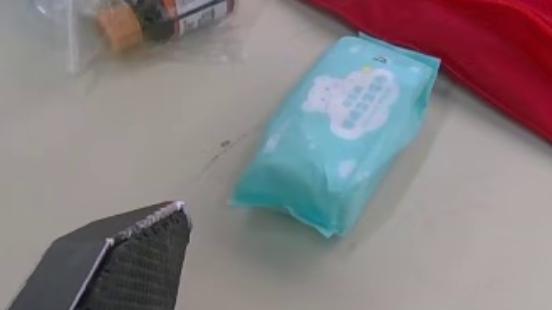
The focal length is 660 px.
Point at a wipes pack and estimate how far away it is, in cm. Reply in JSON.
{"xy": [339, 129], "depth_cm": 25.4}
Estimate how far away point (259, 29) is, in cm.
32.1
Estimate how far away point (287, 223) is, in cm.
25.4
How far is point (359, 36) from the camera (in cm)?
32.4
